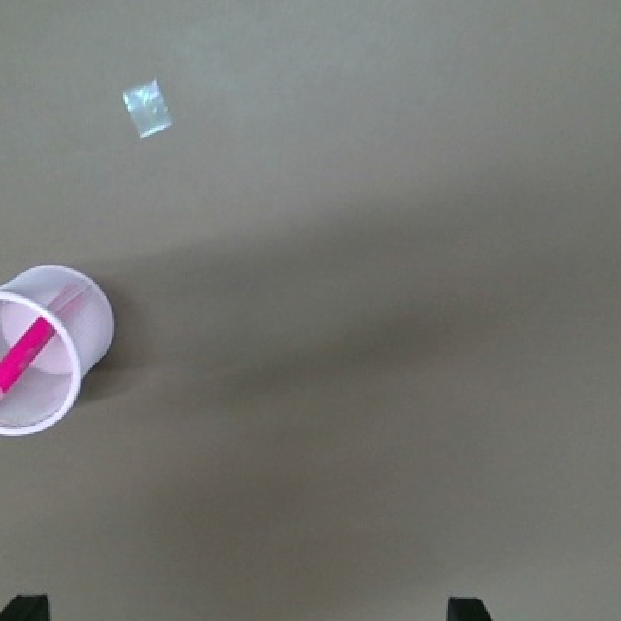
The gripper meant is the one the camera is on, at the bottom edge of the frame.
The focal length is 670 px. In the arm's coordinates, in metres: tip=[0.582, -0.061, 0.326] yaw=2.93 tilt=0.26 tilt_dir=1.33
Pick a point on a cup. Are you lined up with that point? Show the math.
Cup: pixel (78, 315)
Spot straight below the gripper: (281, 287)
Gap right in the picture: about -0.126 m
Gap up in the picture: about 0.000 m
Picture right, in the arm's axes = (cos(yaw), sin(yaw)) = (cos(2.93), sin(2.93)) = (-0.978, 0.210)
Picture up, in the arm's axes = (-sin(yaw), cos(yaw)) = (-0.210, -0.978)
Move = gap right * picture right + gap up * picture up = -0.126 * (-0.978, 0.210) + 0.000 * (-0.210, -0.978) = (0.123, -0.026) m
New position = tip + move = (0.582, -0.061) + (0.123, -0.026) = (0.705, -0.087) m
Length of the move = sqrt(0.123^2 + (-0.026)^2) = 0.126 m
Lined up (within 0.02 m)? 0.126 >= 0.02, so no
